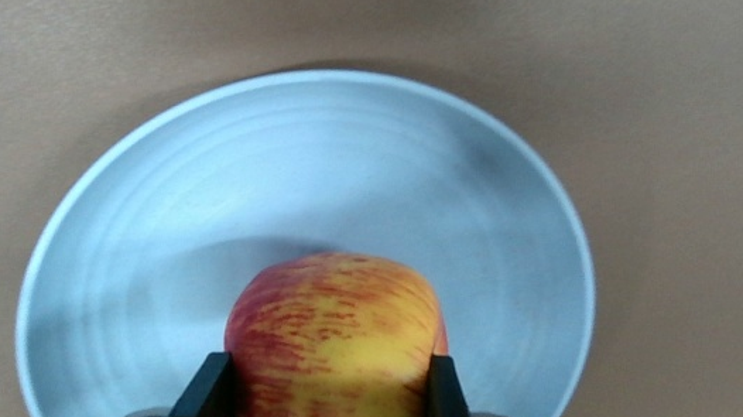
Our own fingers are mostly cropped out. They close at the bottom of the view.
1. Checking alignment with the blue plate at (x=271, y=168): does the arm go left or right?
left
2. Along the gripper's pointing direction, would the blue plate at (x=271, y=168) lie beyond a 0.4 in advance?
yes
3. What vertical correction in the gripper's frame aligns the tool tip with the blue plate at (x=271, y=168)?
up: 2.7 in
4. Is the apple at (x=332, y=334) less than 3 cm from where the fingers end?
no
